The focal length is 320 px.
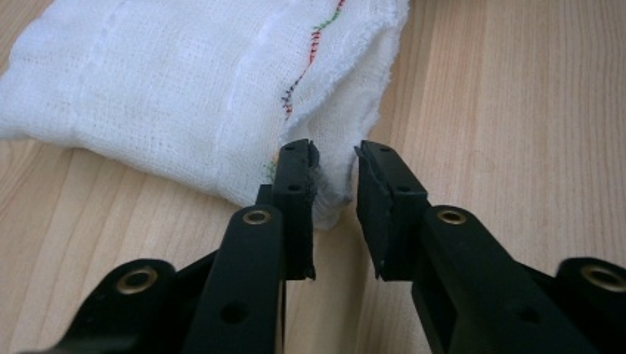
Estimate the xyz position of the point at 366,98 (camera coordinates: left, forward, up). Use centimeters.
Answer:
(-1.8, 10.8, 2.7)

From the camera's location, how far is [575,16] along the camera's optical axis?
0.146m

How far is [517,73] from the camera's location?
0.451 feet

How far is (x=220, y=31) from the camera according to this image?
0.428 ft

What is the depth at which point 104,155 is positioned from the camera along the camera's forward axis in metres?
0.126

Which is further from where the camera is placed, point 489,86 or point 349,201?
point 489,86

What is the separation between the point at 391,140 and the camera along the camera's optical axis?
130 millimetres

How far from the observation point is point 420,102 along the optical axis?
0.135 m

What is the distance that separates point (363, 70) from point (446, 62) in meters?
0.057

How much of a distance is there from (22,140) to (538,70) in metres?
0.228

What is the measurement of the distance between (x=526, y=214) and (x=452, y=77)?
6.4cm

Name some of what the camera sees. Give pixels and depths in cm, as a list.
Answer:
- folded white cloth (183,89): 12.3 cm

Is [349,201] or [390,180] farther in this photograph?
[349,201]

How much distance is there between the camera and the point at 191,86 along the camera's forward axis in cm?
12.4

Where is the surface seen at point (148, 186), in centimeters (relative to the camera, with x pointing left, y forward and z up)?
(6.7, 12.9, -0.4)

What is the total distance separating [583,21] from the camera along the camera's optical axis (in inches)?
5.71

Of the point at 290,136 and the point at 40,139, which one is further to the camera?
the point at 40,139

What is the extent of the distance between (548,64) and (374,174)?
11.1 cm
